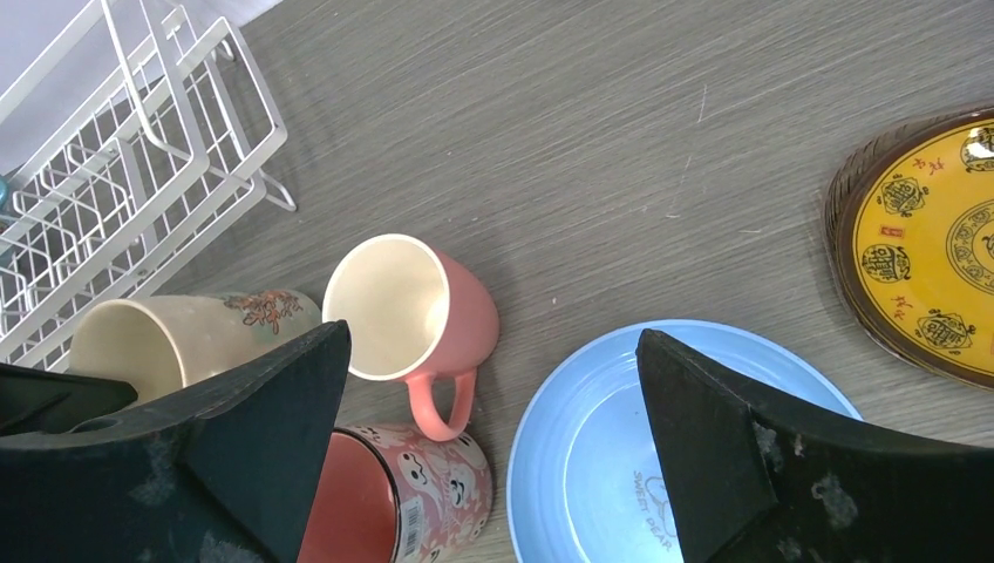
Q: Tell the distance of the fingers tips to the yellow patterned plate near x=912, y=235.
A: About 262 millimetres.
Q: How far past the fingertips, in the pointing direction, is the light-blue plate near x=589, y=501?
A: About 10 millimetres.
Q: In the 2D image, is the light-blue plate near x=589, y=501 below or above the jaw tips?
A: Below.
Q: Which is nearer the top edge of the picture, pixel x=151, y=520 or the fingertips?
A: The fingertips.
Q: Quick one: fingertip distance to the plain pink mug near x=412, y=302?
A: About 212 millimetres.
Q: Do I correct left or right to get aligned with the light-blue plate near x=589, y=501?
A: Right.
